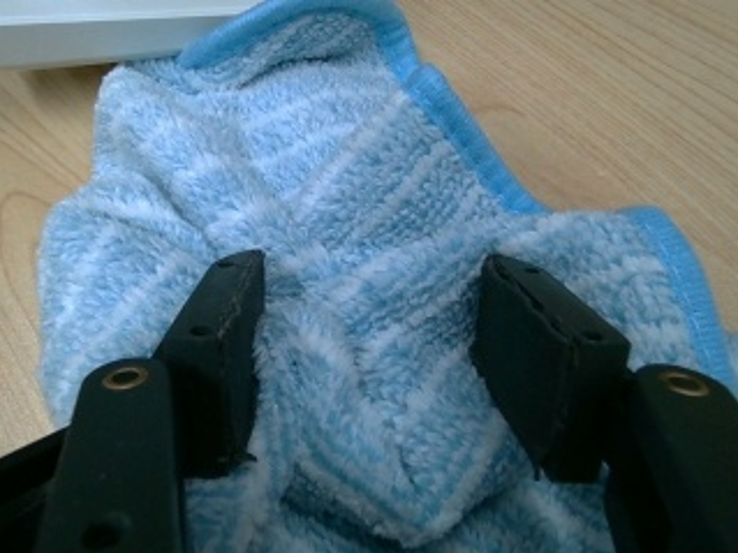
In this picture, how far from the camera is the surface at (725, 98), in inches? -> around 5.9 in
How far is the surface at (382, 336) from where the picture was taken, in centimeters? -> around 9.6 cm
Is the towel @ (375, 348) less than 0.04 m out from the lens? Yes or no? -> no
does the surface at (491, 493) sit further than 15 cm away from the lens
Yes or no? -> no
